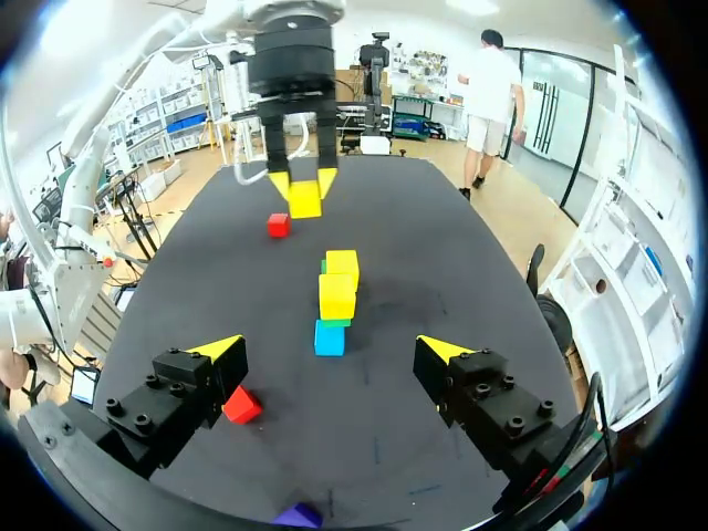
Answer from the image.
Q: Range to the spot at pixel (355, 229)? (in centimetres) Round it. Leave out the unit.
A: 41
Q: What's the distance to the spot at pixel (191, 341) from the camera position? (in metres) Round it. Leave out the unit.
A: 0.24
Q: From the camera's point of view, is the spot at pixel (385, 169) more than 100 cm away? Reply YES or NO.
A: NO
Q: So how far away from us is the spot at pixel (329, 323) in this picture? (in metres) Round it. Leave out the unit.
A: 0.23
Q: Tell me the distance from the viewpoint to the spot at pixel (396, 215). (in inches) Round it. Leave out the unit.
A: 17
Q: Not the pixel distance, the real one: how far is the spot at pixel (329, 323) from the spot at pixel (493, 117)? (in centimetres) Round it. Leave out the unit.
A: 221
